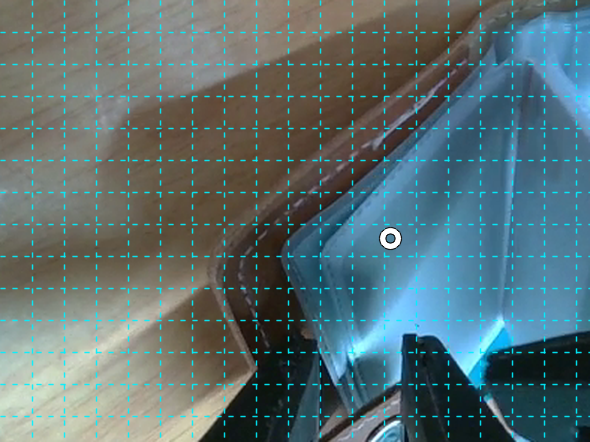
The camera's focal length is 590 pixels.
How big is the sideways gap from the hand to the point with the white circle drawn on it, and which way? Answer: right 5 millimeters
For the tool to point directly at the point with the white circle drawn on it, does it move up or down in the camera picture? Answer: up
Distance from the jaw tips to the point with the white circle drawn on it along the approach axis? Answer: ~20 millimeters
